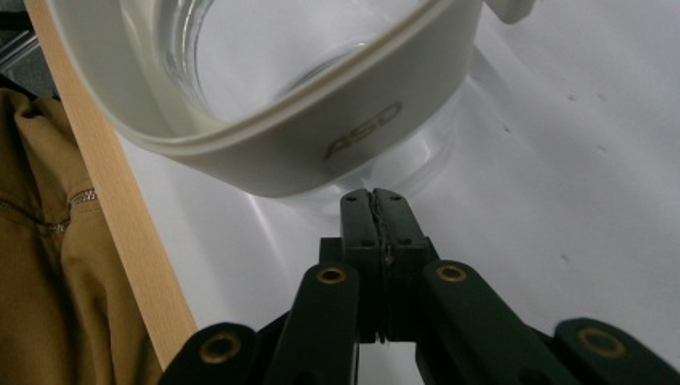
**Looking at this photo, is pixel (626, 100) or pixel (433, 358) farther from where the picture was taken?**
pixel (626, 100)

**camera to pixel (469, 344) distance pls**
approximately 5.2 centimeters

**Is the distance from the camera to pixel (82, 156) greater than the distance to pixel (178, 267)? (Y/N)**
Y

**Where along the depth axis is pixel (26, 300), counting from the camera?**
approximately 21.5 centimeters

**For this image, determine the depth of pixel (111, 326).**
approximately 22.2 centimeters

